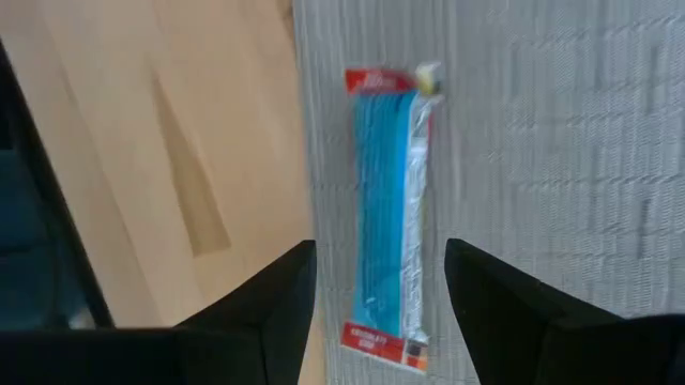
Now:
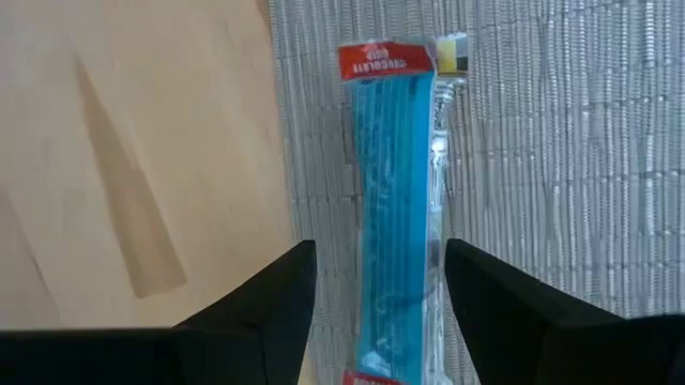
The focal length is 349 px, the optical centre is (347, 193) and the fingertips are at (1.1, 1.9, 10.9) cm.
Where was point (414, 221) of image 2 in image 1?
[395, 209]
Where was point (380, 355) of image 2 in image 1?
[369, 310]
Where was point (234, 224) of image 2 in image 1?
[267, 202]
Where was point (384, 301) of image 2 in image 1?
[372, 269]
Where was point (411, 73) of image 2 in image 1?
[397, 92]
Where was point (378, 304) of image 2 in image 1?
[367, 271]
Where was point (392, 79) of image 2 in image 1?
[383, 96]
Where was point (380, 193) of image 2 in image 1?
[371, 184]
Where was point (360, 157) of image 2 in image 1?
[358, 155]
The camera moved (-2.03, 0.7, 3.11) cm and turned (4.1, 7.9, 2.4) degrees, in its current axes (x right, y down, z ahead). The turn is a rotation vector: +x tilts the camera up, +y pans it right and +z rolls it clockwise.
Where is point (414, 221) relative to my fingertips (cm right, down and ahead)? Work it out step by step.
Match in image 1: (395, 209)
Lens distortion: small
With the camera's turn undone = (395, 209) rotated by (-4.1, -7.9, -2.4) degrees = (348, 233)
Parallax in x = 348 − 414 = -66 px
Pixels from centre = 348 − 347 = 1 px
Depth = (focal length × move right − pixels from centre × move ahead) ÷ parallax = (349 × (-2.03) − 1 × 3.11) ÷ (-66) = (-708.47 − 3.11) ÷ (-66) = -711.58 ÷ (-66) = 10.8 cm
Right of the camera = (x − centre x) × depth ÷ focal length = (414 − 347) × 10.8 ÷ 349 = 2.1 cm
Down from the camera = (y − centre y) × depth ÷ focal length = (221 − 193) × 10.8 ÷ 349 = 0.9 cm
From the fingertips = (right, down, depth) − fingertips = (2.1, 0.9, 10.8) − (1.1, 1.9, 10.9) = (1.0, -1.0, -0.1) cm
If I closed now, would that point be between the fingertips? yes
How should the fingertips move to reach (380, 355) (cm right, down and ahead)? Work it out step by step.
Match in image 1: (369, 310)
Lens distortion: small
With the camera's turn undone = (369, 310) rotated by (-4.1, -7.9, -2.4) degrees = (326, 338)
Parallax in x = 326 − 380 = -54 px
Pixels from centre = 326 − 347 = -21 px
Depth = (focal length × move right − pixels from centre × move ahead) ÷ parallax = (349 × (-2.03) − (-21) × 3.11) ÷ (-54) = (-708.47 − (-65.31)) ÷ (-54) = -643.16 ÷ (-54) = 11.9 cm
Right of the camera = (x − centre x) × depth ÷ focal length = (380 − 347) × 11.9 ÷ 349 = 1.1 cm
Down from the camera = (y − centre y) × depth ÷ focal length = (355 − 193) × 11.9 ÷ 349 = 5.5 cm
From the fingertips = (right, down, depth) − fingertips = (1.1, 5.5, 11.9) − (1.1, 1.9, 10.9) = (0.0, 3.6, 1.0) cm
If I closed now, would that point be between the fingertips? no
